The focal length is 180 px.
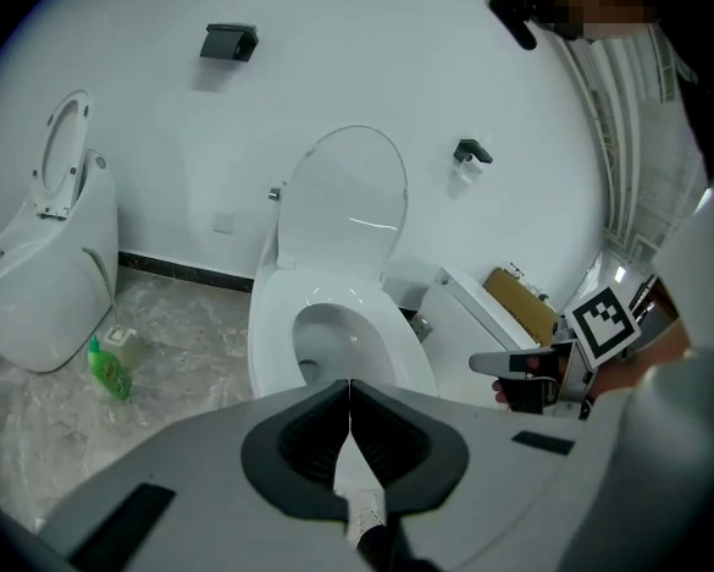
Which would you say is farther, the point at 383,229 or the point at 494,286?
the point at 494,286

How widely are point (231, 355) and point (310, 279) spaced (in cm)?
45.4

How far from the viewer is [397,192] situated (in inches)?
19.42

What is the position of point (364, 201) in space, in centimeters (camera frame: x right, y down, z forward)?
(2.1, -22.9, 47.3)

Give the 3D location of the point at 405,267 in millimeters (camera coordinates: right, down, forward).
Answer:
(279, -108, 1038)

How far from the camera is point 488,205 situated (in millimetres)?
939

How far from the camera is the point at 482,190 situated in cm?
87.0

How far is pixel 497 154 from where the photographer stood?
761 millimetres

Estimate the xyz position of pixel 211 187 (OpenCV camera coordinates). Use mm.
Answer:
(-570, -395, 559)

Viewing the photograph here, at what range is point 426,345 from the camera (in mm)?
918

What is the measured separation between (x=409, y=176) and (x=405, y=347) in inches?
28.98

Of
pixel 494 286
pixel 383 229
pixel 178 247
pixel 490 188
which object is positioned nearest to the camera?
pixel 383 229

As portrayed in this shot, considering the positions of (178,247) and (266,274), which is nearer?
(266,274)

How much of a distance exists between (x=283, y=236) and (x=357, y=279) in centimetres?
23.6

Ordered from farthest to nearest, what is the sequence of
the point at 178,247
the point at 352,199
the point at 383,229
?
the point at 178,247 → the point at 383,229 → the point at 352,199

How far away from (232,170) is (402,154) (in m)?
0.69

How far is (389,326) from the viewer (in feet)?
1.43

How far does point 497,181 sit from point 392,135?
70.8 centimetres

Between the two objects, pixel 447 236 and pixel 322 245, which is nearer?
pixel 322 245

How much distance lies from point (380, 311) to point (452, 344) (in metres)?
0.54

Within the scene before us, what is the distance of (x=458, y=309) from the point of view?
2.588ft

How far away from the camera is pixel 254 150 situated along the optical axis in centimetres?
54.0

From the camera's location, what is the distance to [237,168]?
554 mm
